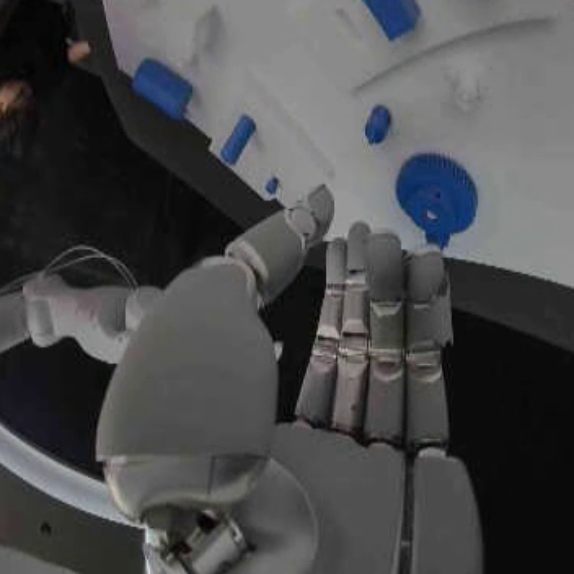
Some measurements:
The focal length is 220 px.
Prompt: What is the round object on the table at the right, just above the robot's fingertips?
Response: A toothed gear

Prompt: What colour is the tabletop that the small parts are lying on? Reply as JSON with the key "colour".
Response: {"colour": "white"}

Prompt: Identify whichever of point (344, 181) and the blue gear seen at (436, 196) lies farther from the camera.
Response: point (344, 181)

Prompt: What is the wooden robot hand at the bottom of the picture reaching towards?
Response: The hand isn't wooden; it's grey and mechanical.

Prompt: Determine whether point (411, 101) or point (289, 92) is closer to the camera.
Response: point (411, 101)

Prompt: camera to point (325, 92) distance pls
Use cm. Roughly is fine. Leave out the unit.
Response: 13

